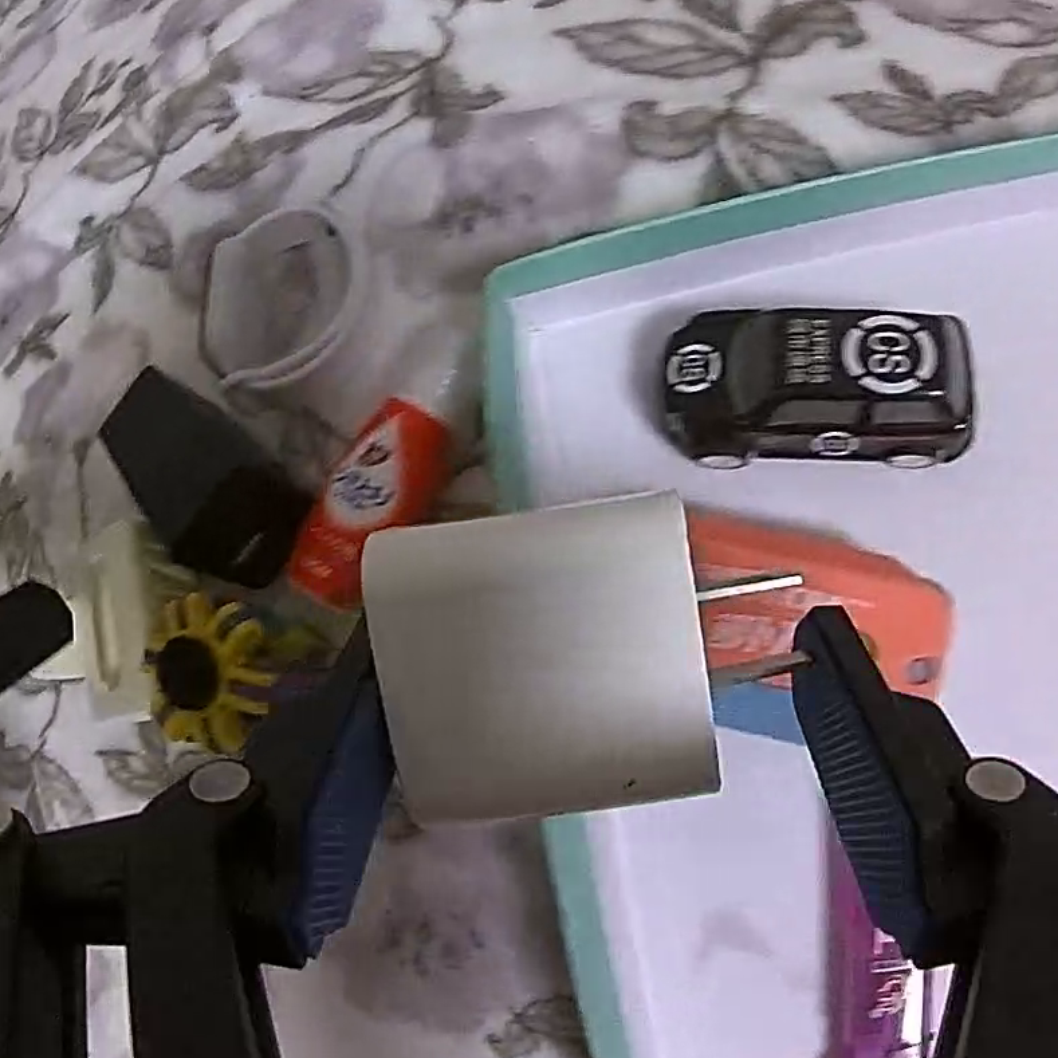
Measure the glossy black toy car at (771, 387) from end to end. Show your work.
True size ≈ 6.8 cm
Edges: (661, 388), (972, 386)
Apparent size = sqrt((972 - 661)^2 + (388 - 386)^2) = 311 px
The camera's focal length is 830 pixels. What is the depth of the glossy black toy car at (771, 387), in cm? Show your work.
Distance = focal length * true size / apparent size = 830 * 6.8 / 311 = 18.1 cm
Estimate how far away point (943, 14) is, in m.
0.221
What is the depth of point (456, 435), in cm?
20.2
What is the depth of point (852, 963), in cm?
14.1
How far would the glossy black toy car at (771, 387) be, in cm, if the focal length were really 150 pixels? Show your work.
Distance = focal length * true size / apparent size = 150 * 6.8 / 311 = 3.3 cm
